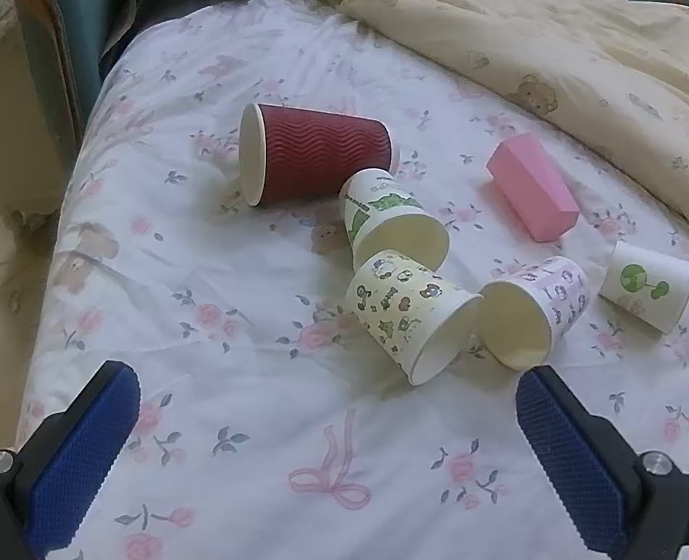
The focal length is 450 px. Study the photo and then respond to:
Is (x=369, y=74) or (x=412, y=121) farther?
(x=369, y=74)

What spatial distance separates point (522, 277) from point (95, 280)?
0.300 metres

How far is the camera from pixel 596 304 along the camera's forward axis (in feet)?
1.173

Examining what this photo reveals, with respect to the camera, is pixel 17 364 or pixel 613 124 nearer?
pixel 613 124

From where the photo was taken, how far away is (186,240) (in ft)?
1.098

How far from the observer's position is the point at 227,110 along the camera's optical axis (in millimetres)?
445

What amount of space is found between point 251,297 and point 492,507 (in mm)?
220

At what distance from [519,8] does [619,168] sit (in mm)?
395

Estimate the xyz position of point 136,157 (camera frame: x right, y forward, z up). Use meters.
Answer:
(-0.191, 0.368, 0.110)

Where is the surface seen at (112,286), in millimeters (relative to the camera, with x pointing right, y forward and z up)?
(-164, 288, -7)

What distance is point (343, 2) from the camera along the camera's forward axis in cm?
66.8

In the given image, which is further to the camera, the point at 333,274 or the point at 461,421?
the point at 333,274

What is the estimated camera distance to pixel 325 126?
1.140ft

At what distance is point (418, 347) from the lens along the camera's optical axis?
0.251 meters

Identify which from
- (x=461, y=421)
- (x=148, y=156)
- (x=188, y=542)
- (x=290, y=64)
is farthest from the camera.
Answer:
(x=290, y=64)

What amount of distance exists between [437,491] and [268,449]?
0.105 metres

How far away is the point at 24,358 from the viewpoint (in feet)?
2.329

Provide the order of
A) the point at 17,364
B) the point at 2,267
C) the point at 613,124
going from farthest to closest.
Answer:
the point at 2,267 > the point at 17,364 > the point at 613,124

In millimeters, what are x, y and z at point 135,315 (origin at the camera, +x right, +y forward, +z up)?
(-142, 281, -26)

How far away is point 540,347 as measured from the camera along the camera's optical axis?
0.278 m

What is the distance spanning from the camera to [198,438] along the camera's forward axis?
0.804ft

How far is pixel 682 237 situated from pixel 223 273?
0.489 meters

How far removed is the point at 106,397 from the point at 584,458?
106mm
